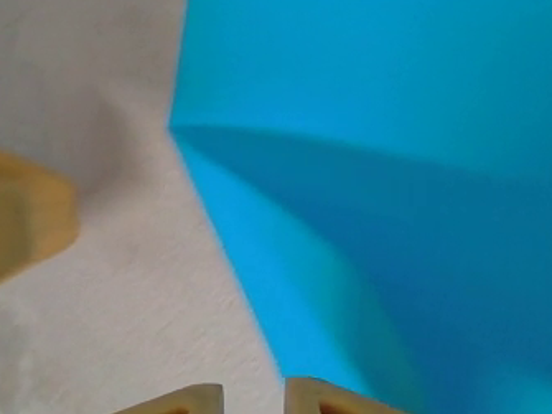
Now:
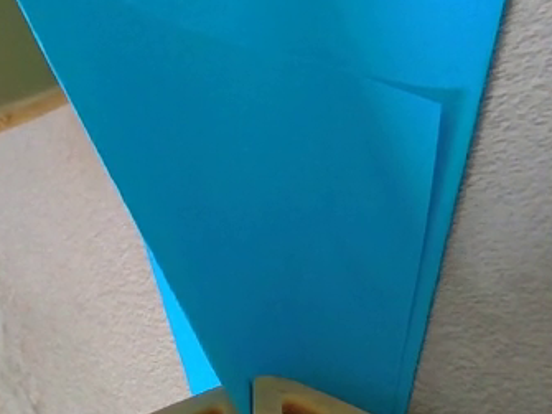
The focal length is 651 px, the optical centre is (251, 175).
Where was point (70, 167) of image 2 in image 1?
[131, 269]
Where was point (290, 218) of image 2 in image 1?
[371, 297]
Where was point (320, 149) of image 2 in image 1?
[394, 243]
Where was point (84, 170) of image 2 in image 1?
[149, 270]
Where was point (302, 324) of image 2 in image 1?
[389, 378]
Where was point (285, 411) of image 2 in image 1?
on the gripper
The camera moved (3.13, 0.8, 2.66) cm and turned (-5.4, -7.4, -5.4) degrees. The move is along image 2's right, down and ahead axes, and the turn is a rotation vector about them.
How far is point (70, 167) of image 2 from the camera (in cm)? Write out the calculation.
Match in image 1: (131, 269)
Lens distortion: small
With the camera's turn undone = (131, 269) rotated by (5.4, 7.4, 5.4) degrees = (212, 199)
Disparity in x = 212 − 70 = 142 px
Pixels from centre = 212 − 251 = -39 px
Depth = (focal length × move right − pixels from centre × move ahead) ÷ disparity = (651 × 3.13 − (-39) × 2.66) ÷ 142 = (2037.63 − (-103.74)) ÷ 142 = 2141.37 ÷ 142 = 15.1 cm
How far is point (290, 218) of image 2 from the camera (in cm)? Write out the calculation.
Match in image 1: (371, 297)
Lens distortion: small
With the camera's turn undone = (371, 297) rotated by (5.4, 7.4, 5.4) degrees = (449, 252)
Disparity in x = 449 − 290 = 159 px
Pixels from centre = 449 − 251 = 198 px
Depth = (focal length × move right − pixels from centre × move ahead) ÷ disparity = (651 × 3.13 − 198 × 2.66) ÷ 159 = (2037.63 − 526.68) ÷ 159 = 1510.95 ÷ 159 = 9.5 cm
